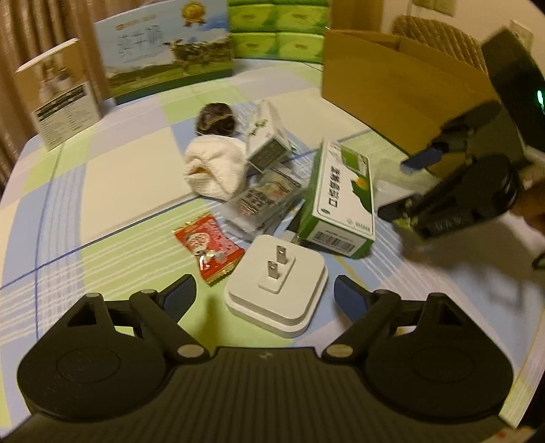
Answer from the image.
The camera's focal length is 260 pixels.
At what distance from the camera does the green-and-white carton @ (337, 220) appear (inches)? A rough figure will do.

7in.

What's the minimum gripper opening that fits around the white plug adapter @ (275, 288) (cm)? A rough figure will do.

I'd put it at 6cm.

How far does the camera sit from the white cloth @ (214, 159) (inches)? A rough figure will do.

Maybe 9in.

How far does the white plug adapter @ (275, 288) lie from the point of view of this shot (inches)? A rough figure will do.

The depth is 6in.

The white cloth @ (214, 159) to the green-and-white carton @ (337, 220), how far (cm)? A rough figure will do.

About 13cm, straight-line.

